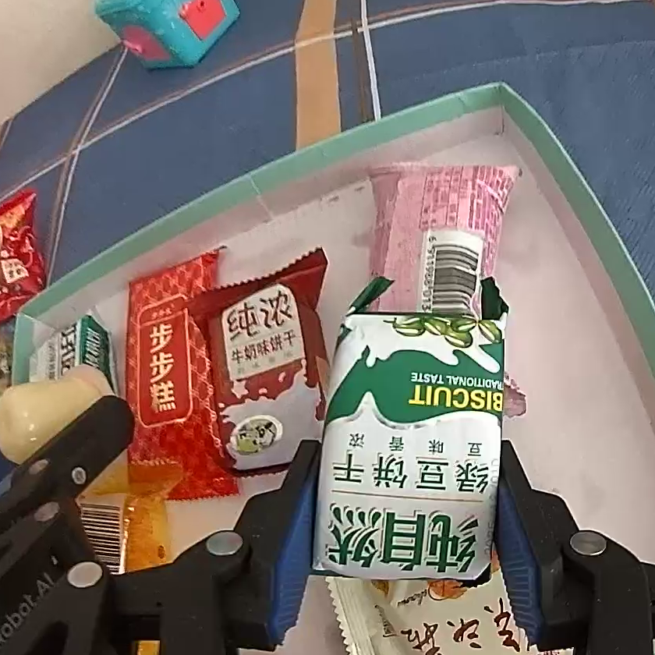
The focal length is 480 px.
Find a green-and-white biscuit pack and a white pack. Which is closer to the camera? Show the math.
Green-and-white biscuit pack: pixel (412, 440), depth ≈ 10.0 cm
White pack: pixel (438, 644), depth ≈ 12.9 cm
Compare the depths: 10.0 < 12.9
Answer: green-and-white biscuit pack
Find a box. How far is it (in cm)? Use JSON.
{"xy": [609, 274], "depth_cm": 16.2}
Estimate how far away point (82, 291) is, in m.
0.222
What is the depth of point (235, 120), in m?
0.256
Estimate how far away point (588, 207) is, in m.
0.164
